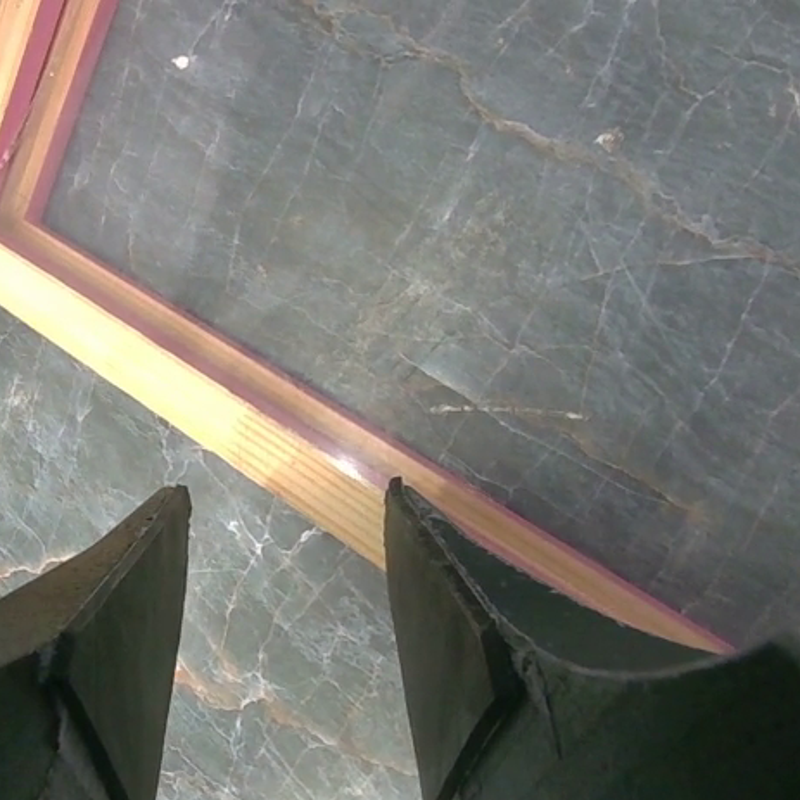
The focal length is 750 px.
the brown rectangular board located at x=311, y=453 depth along approach from the jaw tips (millimetres): 20
side offset from the jaws to the brown rectangular board (millimetres): right by 5
